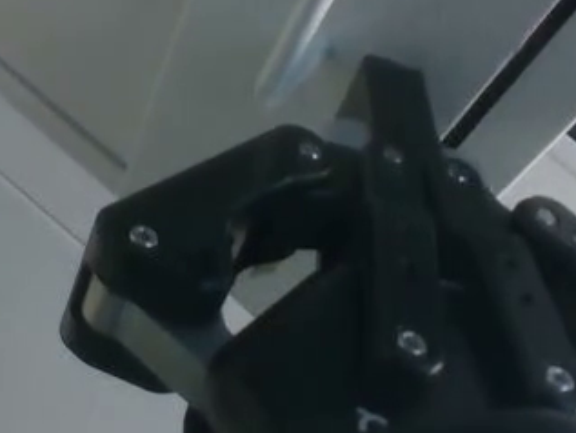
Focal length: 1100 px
Input: How much distance separates the camera from pixel (39, 330)?
Output: Depth: 1.23 meters.
Input: depth from camera for pixel (180, 59)
Output: It's 0.32 meters away.
Input: In this photo, does pixel (51, 86) lie less than 0.27 meters from the point the shot was taken from? (yes/no)
Output: No
